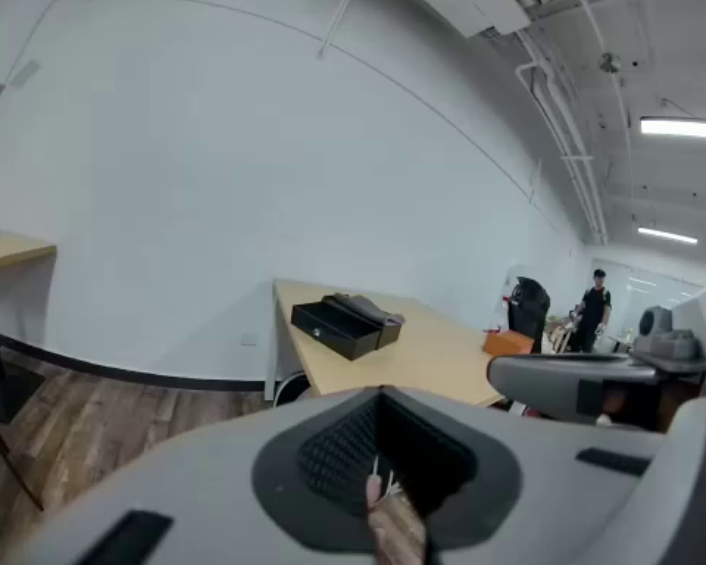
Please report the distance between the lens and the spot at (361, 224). 126.3 cm
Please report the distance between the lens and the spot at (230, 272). 105.5 cm
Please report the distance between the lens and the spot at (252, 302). 113.4 cm
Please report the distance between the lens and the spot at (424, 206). 140.6 cm
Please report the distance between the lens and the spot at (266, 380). 121.7 cm
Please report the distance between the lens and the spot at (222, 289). 105.8 cm
